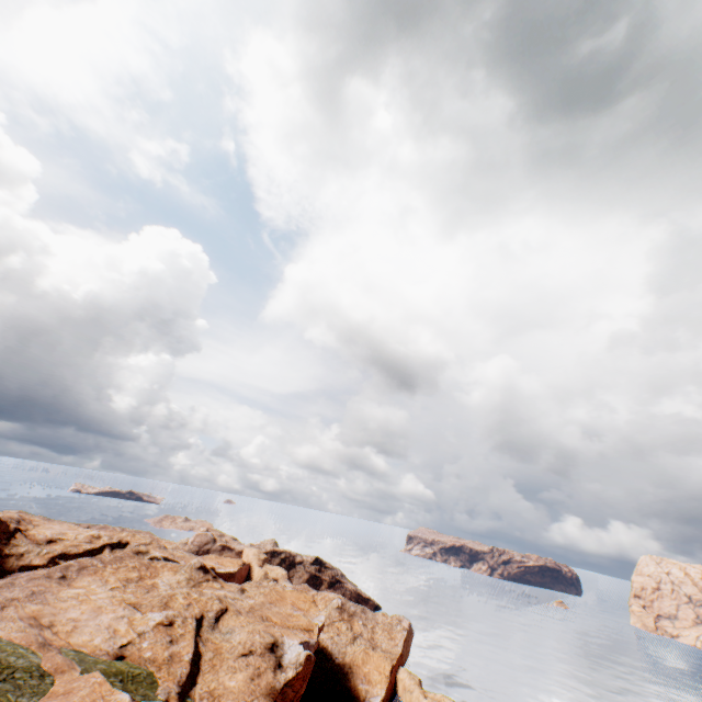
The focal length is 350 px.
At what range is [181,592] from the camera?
4162 cm

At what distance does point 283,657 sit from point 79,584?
28557 mm

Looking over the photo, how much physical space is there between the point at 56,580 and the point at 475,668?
75.7m

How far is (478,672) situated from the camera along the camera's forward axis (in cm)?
6856

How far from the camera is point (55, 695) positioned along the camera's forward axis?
20969mm

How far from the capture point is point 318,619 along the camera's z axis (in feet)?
156

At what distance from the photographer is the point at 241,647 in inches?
1373

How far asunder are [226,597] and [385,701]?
25.7 metres

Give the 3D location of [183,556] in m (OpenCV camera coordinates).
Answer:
(-35.56, 43.73, 74.62)

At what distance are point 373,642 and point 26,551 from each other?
57146 mm

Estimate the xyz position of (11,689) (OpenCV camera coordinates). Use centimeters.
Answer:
(-1983, 1976, 2050)

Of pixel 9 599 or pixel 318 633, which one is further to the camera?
pixel 318 633

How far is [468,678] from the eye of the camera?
214ft

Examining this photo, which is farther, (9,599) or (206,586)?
(206,586)

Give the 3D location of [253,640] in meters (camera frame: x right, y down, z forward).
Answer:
(-9.76, 29.05, 35.28)

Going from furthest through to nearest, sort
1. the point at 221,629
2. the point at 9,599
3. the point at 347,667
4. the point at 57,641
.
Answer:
the point at 347,667 > the point at 221,629 > the point at 9,599 > the point at 57,641

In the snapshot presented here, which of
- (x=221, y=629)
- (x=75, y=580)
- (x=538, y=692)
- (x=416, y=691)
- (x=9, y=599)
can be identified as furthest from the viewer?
(x=538, y=692)

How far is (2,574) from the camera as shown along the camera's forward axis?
4806 centimetres

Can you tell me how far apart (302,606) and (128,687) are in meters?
28.3

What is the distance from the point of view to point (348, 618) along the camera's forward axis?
63656 millimetres

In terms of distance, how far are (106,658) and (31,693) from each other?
10373 millimetres

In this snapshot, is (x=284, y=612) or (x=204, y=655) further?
(x=284, y=612)

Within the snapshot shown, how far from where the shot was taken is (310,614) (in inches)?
1914
